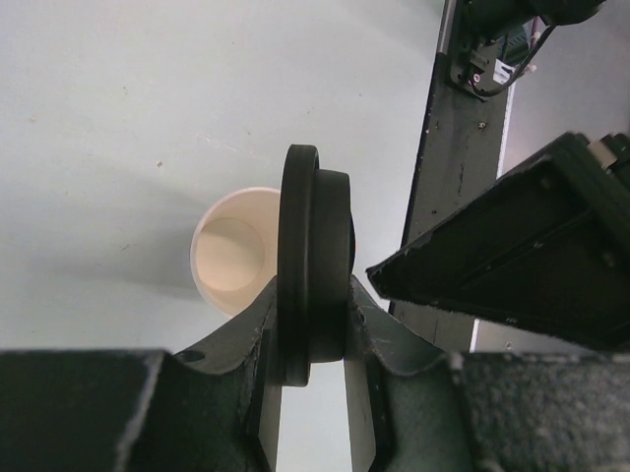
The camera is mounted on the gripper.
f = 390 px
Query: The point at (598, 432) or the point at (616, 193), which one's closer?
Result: The point at (598, 432).
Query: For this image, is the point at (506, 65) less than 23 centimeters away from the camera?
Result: No.
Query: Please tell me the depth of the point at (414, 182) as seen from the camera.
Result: 42.0 centimeters.
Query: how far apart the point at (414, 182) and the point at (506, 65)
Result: 21.8 centimeters.
